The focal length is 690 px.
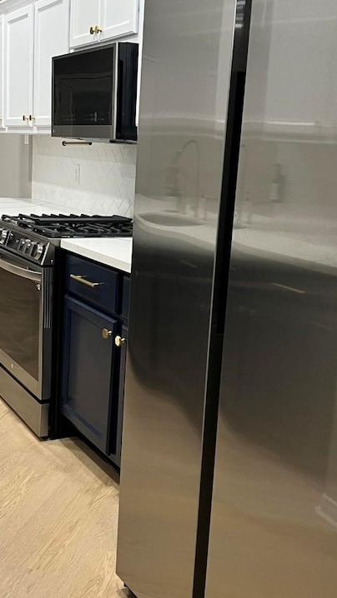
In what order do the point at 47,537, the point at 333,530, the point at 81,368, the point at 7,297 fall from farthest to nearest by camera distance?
the point at 7,297, the point at 81,368, the point at 47,537, the point at 333,530

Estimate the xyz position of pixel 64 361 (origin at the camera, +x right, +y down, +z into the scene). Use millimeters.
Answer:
(-455, 271, 3029)

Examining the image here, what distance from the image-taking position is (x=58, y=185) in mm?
4585

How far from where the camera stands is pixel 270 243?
55.5 inches

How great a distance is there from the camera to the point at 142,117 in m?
1.86

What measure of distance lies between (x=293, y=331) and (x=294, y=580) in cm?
51

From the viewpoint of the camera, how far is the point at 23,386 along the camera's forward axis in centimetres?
331

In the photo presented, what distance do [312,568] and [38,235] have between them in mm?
2047

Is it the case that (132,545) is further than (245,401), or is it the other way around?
(132,545)

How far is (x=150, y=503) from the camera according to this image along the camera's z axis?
193 cm

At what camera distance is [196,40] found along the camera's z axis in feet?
5.35

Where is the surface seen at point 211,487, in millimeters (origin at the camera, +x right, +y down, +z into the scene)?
(105, 462, 1718)

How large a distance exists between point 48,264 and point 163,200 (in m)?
1.29

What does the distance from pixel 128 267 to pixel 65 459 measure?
1059 mm

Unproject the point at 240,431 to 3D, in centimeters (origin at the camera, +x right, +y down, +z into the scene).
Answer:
(16, 29, 154)

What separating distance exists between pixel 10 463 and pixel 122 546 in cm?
100

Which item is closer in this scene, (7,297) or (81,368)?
(81,368)

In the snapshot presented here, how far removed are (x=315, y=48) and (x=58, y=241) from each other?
1.82m

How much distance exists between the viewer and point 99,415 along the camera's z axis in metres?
2.74

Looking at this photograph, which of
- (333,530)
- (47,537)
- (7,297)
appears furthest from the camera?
(7,297)

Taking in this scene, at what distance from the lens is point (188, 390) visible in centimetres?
173

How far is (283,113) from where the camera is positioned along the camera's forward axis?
1368mm
